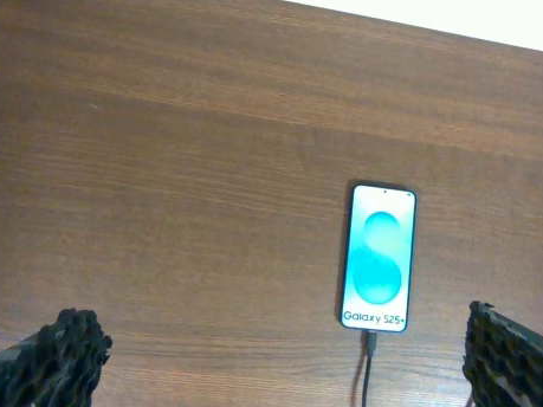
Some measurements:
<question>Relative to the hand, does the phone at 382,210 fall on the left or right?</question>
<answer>Pretty sure it's right.</answer>
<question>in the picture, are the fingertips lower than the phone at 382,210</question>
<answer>Yes.</answer>
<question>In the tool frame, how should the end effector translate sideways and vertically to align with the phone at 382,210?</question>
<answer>The gripper should go 10.8 cm to the right and 13.5 cm down.</answer>
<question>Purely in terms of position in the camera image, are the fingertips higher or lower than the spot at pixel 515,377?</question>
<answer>In the camera image, the fingertips appear higher than the spot at pixel 515,377.</answer>
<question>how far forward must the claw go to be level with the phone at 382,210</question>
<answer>It's 31.3 cm.</answer>
